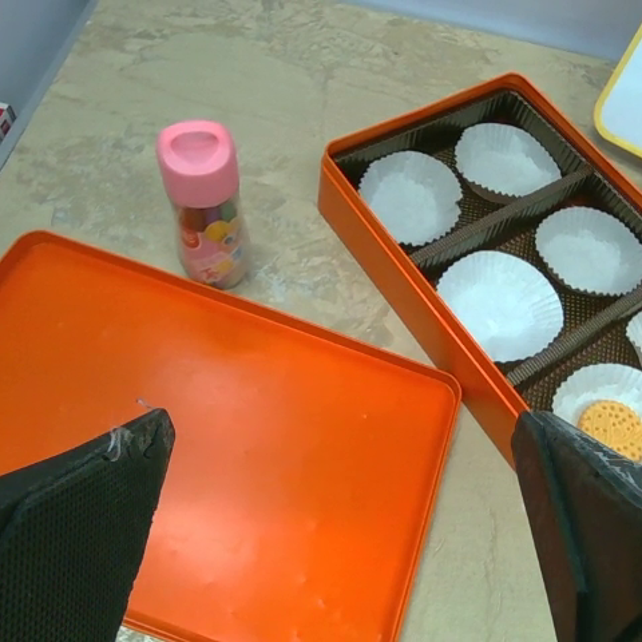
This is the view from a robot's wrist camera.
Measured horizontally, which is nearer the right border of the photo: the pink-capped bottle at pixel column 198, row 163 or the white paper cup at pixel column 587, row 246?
The white paper cup.
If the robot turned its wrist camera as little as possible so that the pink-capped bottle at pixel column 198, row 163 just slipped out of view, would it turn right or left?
Right.
